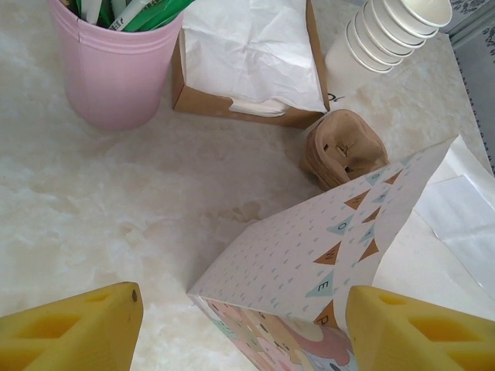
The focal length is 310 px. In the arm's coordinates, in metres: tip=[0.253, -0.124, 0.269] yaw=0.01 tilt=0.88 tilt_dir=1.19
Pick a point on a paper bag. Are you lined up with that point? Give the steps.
Paper bag: pixel (323, 243)
Going straight down, the gripper lands at: (140, 295)
Error right in the picture: about 0.063 m
Error up in the picture: about 0.027 m
Picture right, in the arm's axes = (cos(yaw), sin(yaw)) = (cos(0.01), sin(0.01)) = (1.000, 0.010)
Picture up, in the arm's axes = (-sin(yaw), cos(yaw)) = (-0.010, 1.000)
Move = error right * picture right + error up * picture up = 0.063 * (1.000, 0.010) + 0.027 * (-0.010, 1.000) = (0.063, 0.028) m
Target = tip + move = (0.253, -0.124) + (0.063, 0.028) = (0.316, -0.096) m
Distance to move = sqrt(0.063^2 + 0.028^2) = 0.069 m
Lined up (within 0.02 m)? 0.069 >= 0.02, so no
